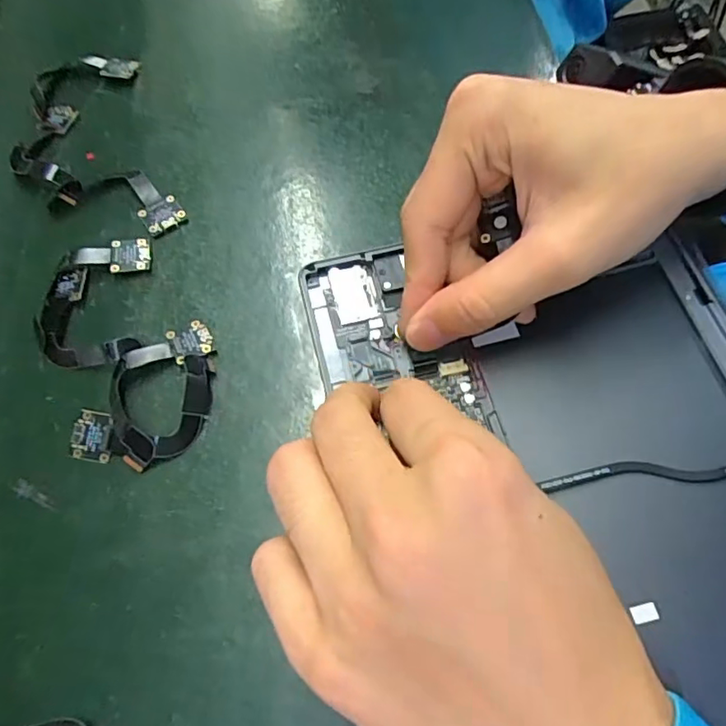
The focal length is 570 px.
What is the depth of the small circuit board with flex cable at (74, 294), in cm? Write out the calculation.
Edge pixels: (118, 240), (62, 367)
Actual size: about 6.8 cm
Size in pixels = sqrt((118 - 62)^2 + (367 - 240)^2) = 139 px
Depth = focal length * actual size / size in pixels = 570 * 6.8 / 139 = 27.9 cm
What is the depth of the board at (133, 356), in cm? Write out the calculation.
Edge pixels: (137, 341), (137, 472)
Actual size: about 5.9 cm
Size in pixels = 472 - 341 = 131 px
Depth = focal length * actual size / size in pixels = 570 * 5.9 / 131 = 25.7 cm
